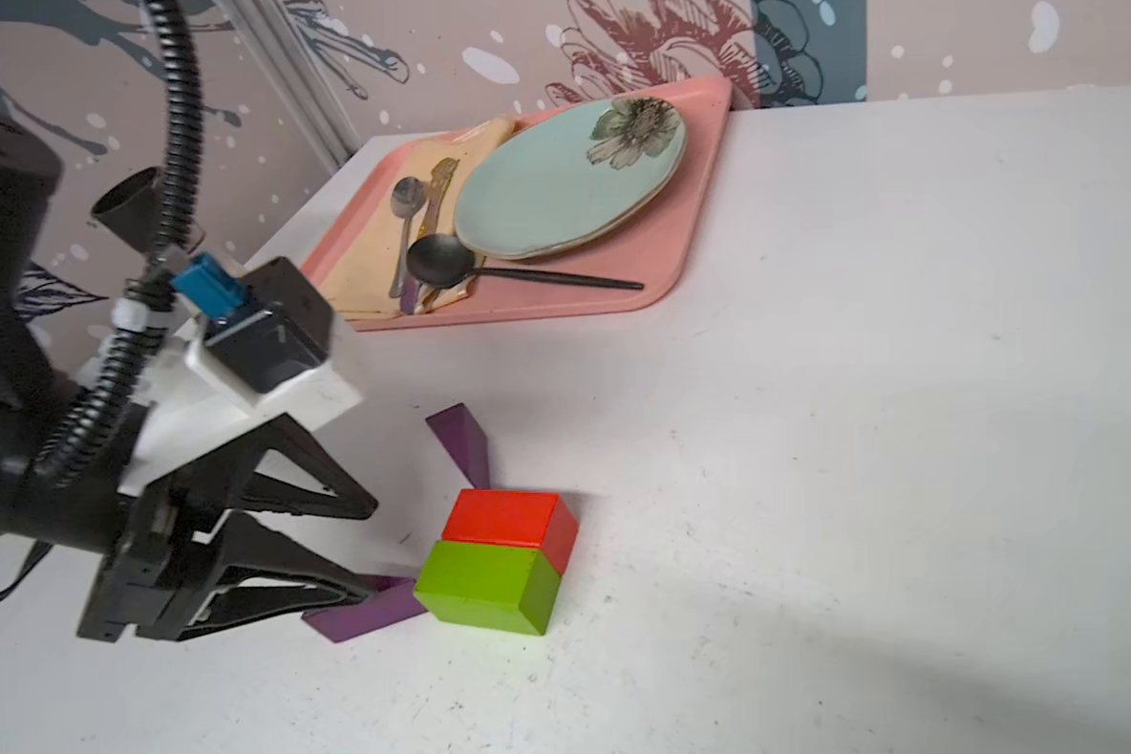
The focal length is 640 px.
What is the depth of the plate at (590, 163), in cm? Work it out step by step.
Physical size ≈ 19.7 cm
Opposite edges: (454, 232), (686, 127)
Size in the image = √((686 − 454)² + (232 − 127)²) = 255 px
Distance from the camera = focal length × physical size ÷ size in the image = 640 × 19.7 ÷ 255 = 49.4 cm
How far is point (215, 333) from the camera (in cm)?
21.1
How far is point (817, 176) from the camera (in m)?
0.446
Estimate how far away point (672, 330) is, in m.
0.404
